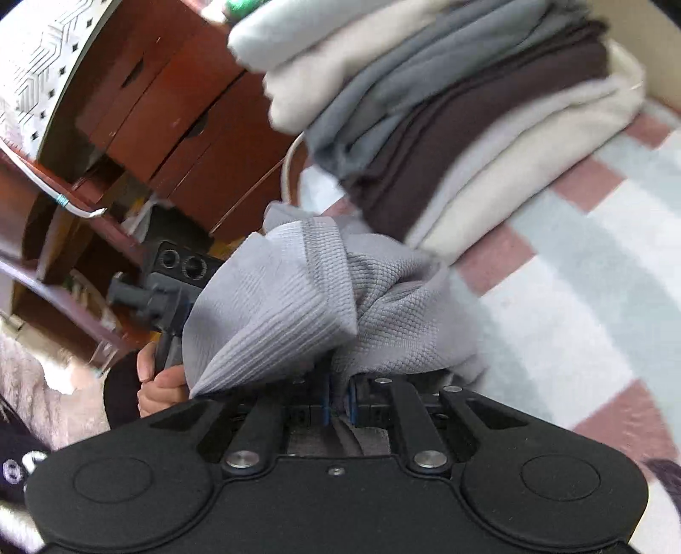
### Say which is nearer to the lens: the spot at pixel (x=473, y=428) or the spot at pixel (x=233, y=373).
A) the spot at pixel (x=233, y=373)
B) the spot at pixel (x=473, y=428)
B

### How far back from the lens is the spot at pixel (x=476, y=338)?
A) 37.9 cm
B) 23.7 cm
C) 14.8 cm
B

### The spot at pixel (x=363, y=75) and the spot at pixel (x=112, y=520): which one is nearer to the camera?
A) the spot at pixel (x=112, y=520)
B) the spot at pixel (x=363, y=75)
A

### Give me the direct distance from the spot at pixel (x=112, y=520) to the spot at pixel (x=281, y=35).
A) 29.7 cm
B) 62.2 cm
A

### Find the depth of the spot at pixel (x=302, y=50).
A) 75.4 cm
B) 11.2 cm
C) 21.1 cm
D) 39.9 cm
C

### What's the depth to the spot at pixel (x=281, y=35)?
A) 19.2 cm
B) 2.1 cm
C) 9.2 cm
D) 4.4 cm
A

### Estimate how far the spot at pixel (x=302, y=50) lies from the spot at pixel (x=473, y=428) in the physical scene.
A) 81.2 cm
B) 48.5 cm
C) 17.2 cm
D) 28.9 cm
D

